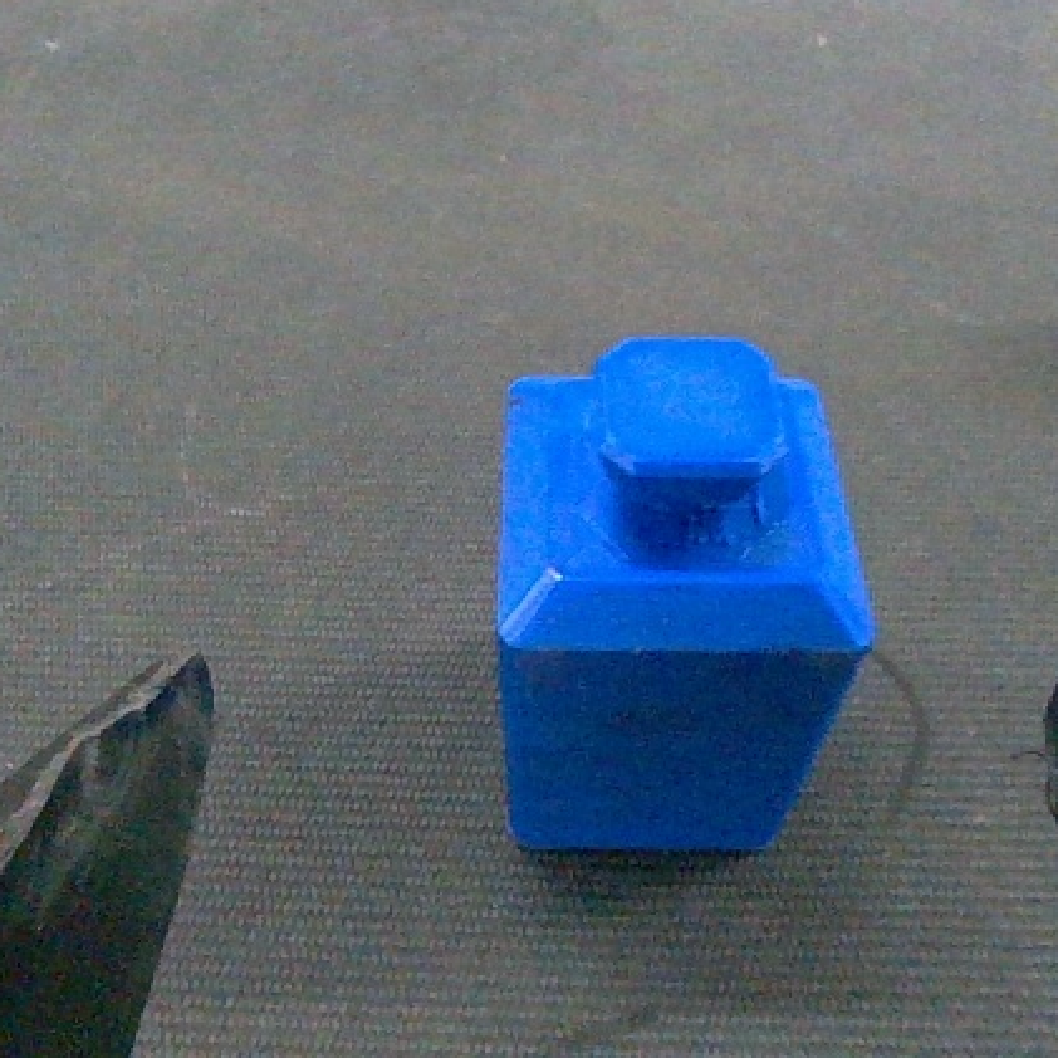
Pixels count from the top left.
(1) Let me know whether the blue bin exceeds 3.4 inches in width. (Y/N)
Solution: N
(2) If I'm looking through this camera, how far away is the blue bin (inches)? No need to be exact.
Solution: About 5 inches
